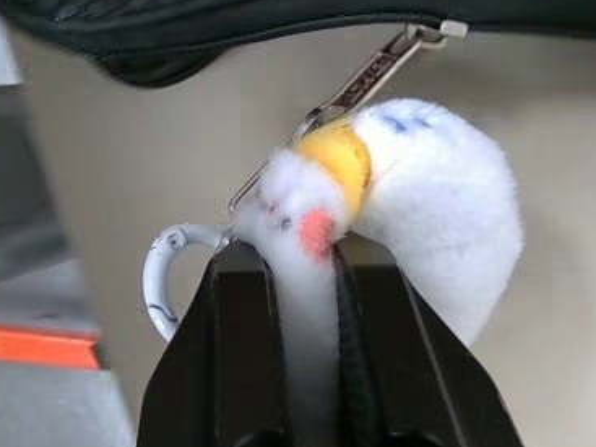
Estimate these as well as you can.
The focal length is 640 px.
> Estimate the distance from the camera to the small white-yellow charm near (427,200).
About 96 millimetres from the camera.
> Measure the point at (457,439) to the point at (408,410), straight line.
I'd say 5 millimetres.
